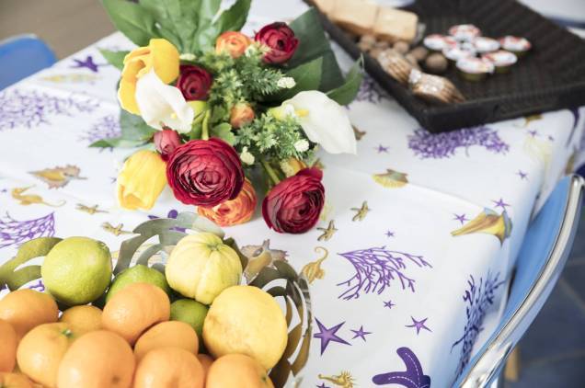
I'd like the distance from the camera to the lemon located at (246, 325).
71.8 cm
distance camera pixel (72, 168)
112.0 cm
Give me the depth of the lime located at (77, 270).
77.0 cm
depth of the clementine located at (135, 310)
70.5 cm
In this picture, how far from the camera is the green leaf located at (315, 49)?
115.9 cm
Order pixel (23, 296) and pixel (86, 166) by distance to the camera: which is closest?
pixel (23, 296)
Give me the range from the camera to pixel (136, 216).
103.7 cm
